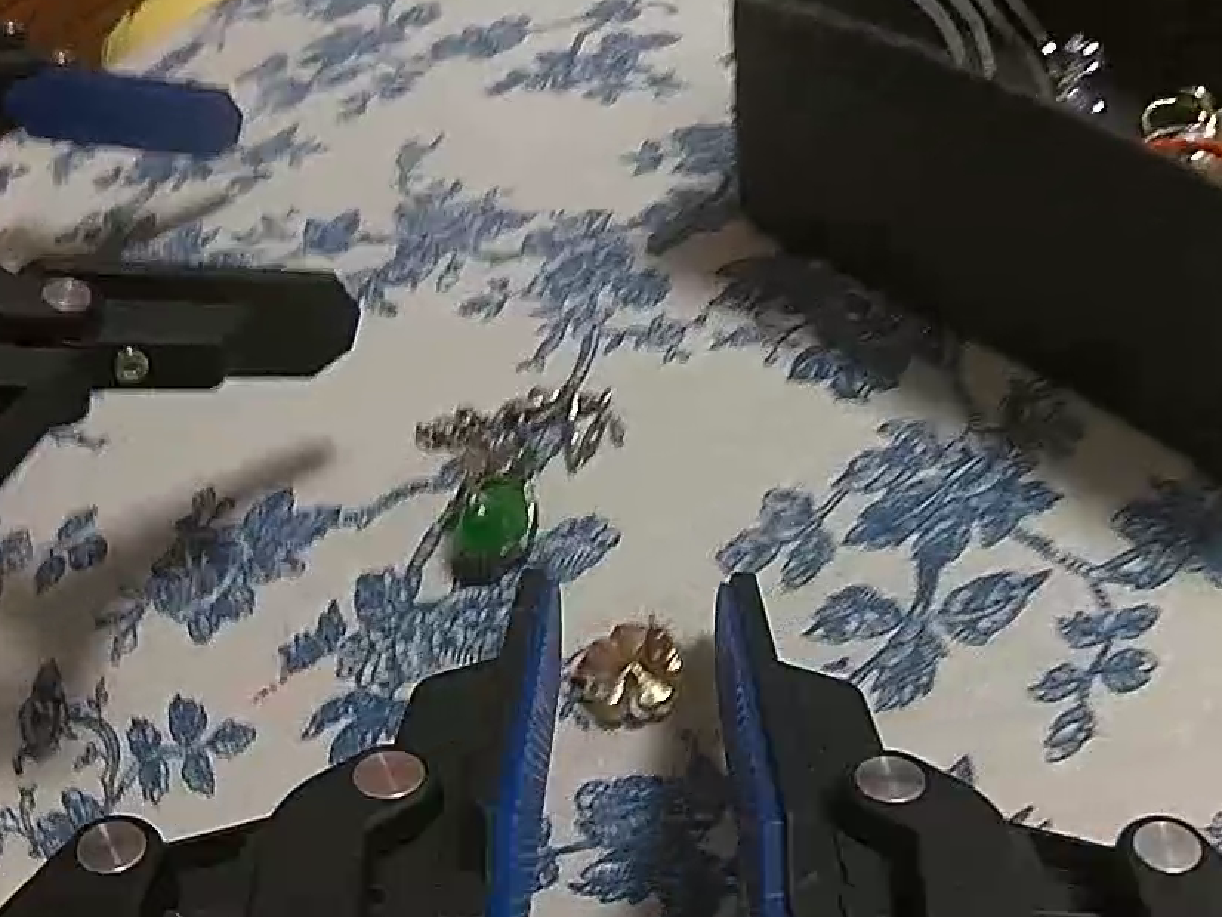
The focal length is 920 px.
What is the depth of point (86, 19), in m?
0.70
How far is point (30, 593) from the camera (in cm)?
14.8
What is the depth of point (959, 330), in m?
0.17
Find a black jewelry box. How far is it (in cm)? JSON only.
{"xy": [1015, 218], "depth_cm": 14.2}
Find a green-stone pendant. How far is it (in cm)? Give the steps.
Position in the image: (490, 531)
Edges: (486, 479), (499, 576)
Size in pixels = sqrt((499 - 486)^2 + (576 - 479)^2) = 98 px
Real size: about 1.6 cm
Depth = focal length * real size / size in pixels = 920 * 1.6 / 98 = 15.0 cm
